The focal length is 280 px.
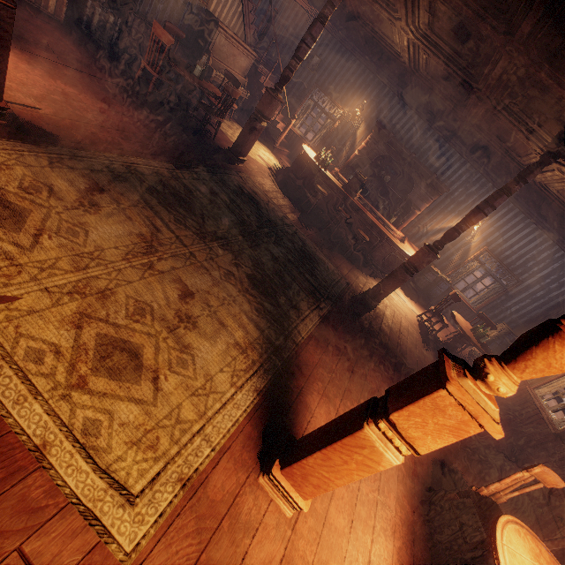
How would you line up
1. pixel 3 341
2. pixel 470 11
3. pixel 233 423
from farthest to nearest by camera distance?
pixel 470 11 > pixel 233 423 > pixel 3 341

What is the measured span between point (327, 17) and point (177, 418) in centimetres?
673

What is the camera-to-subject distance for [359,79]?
30.8 feet

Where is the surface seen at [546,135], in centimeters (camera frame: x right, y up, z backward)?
(412, 229, -441)

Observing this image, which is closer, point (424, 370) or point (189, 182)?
point (424, 370)

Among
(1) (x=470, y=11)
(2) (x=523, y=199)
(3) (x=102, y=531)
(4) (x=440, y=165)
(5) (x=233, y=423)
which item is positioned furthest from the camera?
(4) (x=440, y=165)

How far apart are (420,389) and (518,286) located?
10.2 meters

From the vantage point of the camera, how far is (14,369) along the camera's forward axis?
167cm

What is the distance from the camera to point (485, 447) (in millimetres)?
5180

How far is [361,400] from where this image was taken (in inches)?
145

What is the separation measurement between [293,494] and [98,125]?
16.4 ft

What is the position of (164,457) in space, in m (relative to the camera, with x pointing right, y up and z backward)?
(-0.77, -1.15, -1.85)

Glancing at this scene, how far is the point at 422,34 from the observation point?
4945 millimetres

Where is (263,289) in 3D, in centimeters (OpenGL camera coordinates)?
(-26, -9, -384)

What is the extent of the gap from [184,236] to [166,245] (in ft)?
1.24

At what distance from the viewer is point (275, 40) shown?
29.2 ft

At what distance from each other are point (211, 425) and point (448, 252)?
391 inches

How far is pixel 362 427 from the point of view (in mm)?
1713

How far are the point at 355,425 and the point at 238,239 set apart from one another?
317cm

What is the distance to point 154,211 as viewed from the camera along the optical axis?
346 centimetres

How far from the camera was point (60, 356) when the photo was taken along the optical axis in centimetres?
186

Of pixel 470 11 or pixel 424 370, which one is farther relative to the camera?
pixel 470 11

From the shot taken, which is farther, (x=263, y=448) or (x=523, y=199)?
(x=523, y=199)
